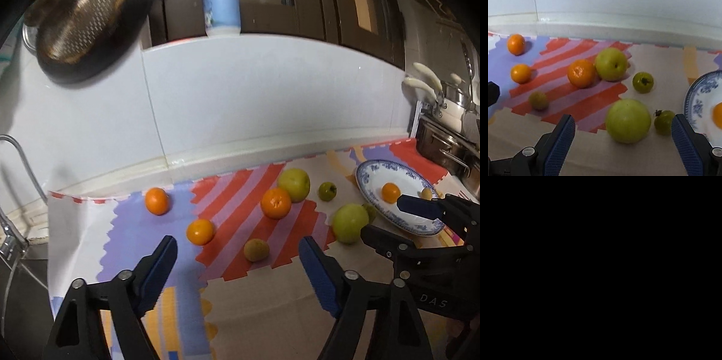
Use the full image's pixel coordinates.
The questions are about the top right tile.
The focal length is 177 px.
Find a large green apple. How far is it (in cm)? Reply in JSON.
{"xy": [627, 120], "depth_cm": 16.8}
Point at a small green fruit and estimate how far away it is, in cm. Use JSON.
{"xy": [663, 122], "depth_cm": 18.7}
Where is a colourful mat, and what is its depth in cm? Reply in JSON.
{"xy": [649, 172], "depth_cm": 15.8}
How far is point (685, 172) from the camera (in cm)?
15.6
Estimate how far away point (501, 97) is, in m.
0.225
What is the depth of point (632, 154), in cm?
17.4
